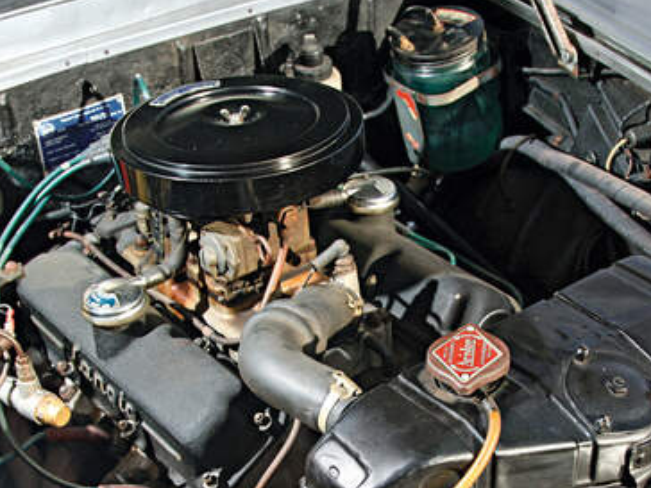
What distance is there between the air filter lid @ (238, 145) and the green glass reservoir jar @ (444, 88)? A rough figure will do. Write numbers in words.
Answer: two feet
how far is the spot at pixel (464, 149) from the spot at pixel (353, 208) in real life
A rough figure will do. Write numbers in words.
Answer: one foot
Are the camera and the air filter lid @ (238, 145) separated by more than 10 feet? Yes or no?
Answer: no
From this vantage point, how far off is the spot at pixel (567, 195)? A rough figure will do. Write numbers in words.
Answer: seven feet
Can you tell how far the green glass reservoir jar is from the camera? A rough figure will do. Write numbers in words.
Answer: seven feet
